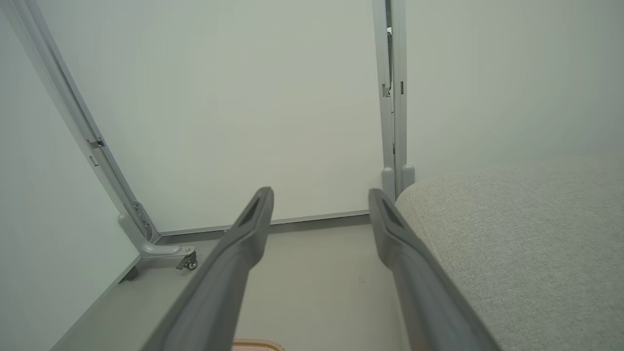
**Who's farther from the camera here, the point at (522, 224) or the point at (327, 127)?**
the point at (327, 127)

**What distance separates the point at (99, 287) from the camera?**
about 71.3 centimeters

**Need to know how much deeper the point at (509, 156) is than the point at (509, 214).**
about 41.4 centimeters

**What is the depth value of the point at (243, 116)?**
about 75.7 centimeters

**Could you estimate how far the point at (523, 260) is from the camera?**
about 25.9 centimeters

